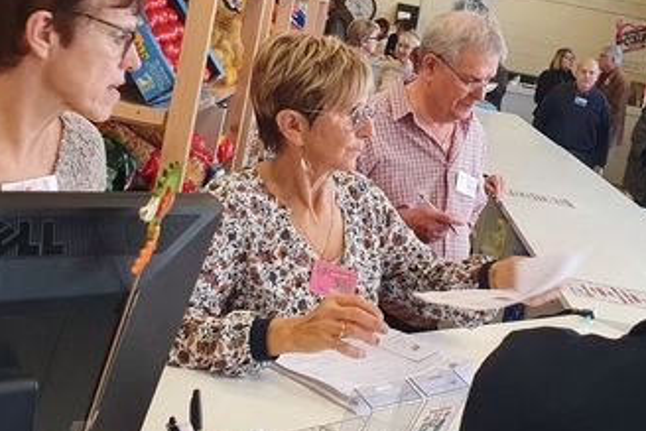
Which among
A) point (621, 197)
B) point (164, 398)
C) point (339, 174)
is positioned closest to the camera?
point (164, 398)

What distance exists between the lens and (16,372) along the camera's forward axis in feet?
3.26

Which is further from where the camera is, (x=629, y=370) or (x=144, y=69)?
(x=144, y=69)

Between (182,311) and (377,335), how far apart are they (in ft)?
1.97

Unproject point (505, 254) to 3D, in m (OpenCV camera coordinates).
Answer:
(0.83, 0.18, 4.33)

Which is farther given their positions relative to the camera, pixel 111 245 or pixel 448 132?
pixel 448 132

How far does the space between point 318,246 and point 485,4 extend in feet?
36.5

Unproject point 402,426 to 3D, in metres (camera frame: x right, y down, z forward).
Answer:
(0.13, 0.33, 1.52)

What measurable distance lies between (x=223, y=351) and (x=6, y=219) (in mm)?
926

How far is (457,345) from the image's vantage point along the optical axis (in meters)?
2.29

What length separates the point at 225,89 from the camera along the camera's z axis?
11.6 feet

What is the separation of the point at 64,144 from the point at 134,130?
39.4 inches

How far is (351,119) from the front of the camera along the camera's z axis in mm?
2111

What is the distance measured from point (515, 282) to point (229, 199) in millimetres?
723

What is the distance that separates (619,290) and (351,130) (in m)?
1.26

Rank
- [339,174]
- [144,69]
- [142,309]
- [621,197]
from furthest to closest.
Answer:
[621,197] > [144,69] > [339,174] > [142,309]

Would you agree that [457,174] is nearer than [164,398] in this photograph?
No

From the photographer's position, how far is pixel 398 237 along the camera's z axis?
244cm

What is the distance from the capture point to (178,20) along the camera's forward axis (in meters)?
2.86

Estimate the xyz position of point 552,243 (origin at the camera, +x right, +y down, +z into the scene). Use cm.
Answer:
(83, 10, 343)

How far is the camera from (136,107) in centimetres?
287

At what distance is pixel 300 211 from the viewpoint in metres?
2.12
